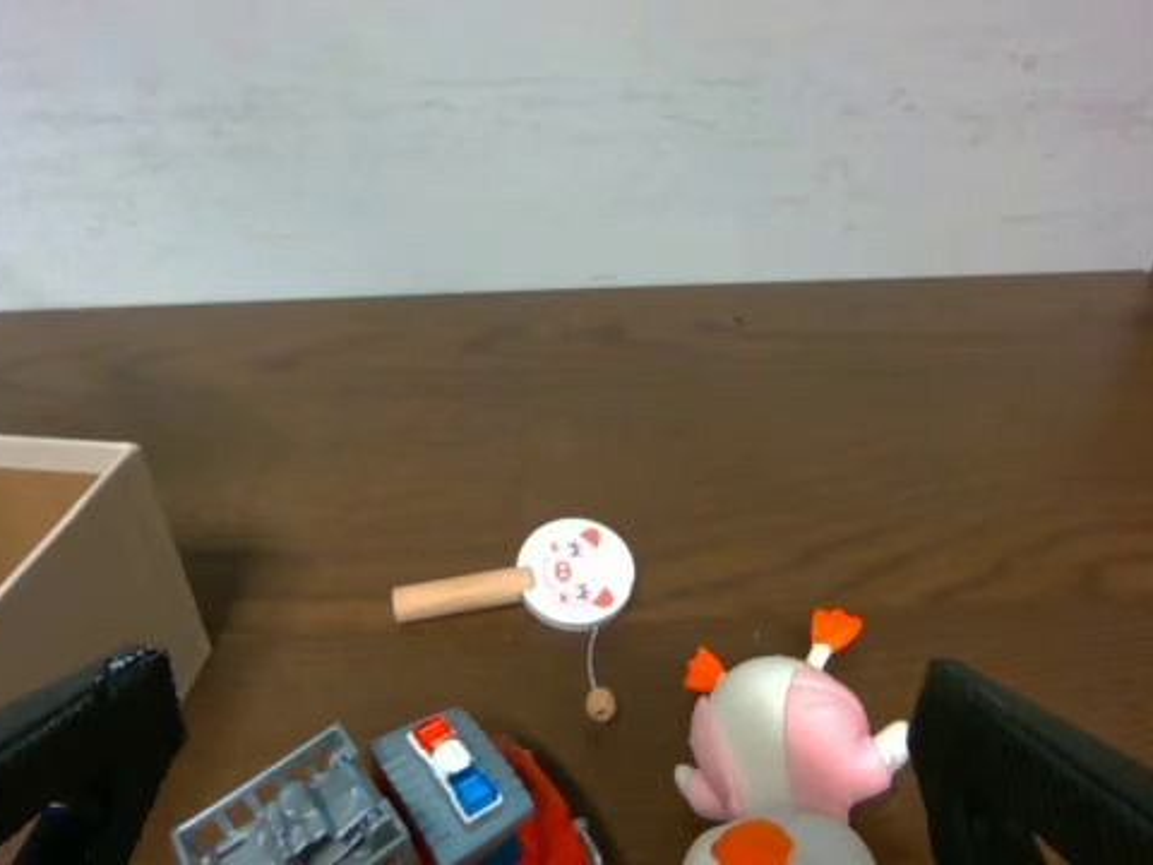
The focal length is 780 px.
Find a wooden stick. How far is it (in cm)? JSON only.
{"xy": [484, 589], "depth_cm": 32.5}
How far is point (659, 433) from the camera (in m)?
0.445
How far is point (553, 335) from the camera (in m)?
0.552
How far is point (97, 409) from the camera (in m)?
0.478
